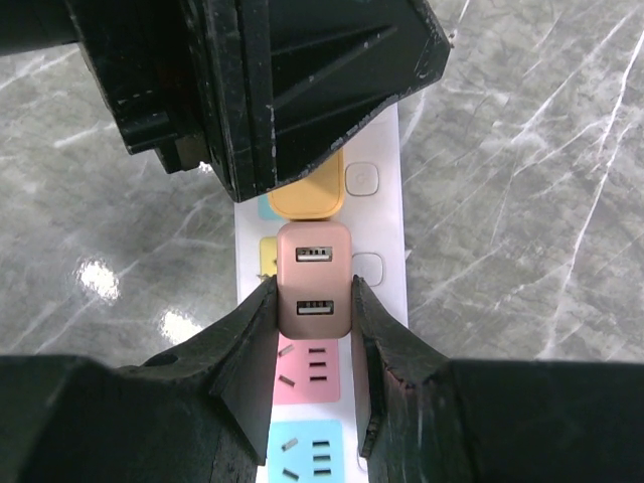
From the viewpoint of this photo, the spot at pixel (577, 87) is 8 inches away.
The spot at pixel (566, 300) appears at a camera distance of 8 inches.
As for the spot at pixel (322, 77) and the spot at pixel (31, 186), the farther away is the spot at pixel (31, 186).
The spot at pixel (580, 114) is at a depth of 8 inches.
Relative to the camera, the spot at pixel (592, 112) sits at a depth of 8 inches.
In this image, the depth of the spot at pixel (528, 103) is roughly 8 inches.
